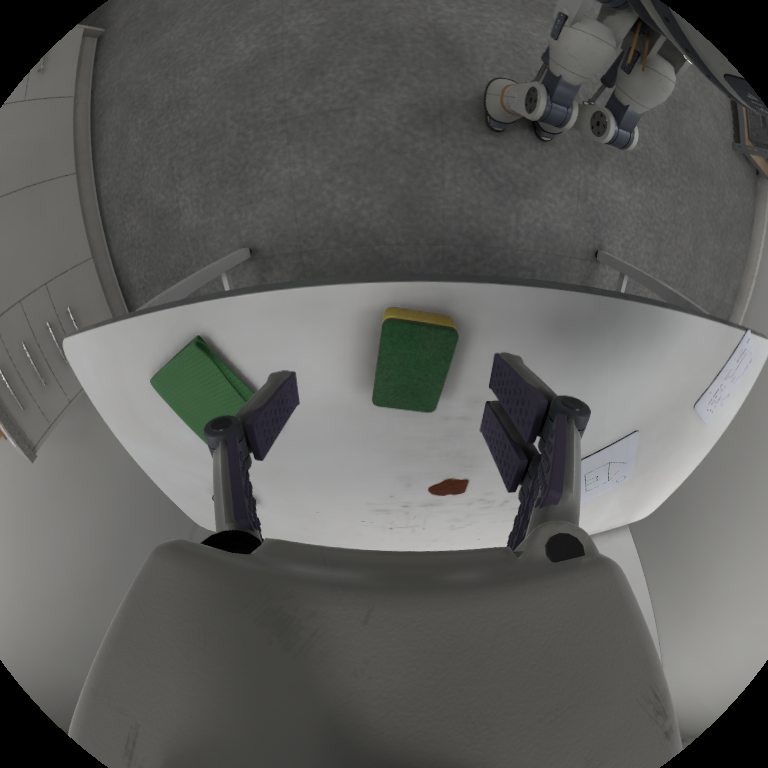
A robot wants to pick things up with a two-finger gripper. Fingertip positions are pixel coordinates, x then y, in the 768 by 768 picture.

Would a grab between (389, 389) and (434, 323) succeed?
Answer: No

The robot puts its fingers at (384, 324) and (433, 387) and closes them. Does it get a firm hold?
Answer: No

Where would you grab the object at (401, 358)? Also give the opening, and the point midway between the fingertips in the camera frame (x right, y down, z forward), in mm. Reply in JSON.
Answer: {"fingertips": [[367, 351], [454, 362]], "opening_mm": 85, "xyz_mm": [26, -26, 271]}

